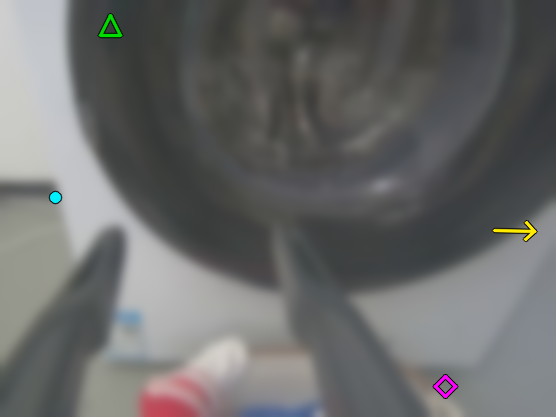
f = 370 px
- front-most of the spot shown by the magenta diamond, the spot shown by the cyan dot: The spot shown by the magenta diamond
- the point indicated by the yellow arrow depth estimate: 50 cm
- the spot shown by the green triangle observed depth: 29 cm
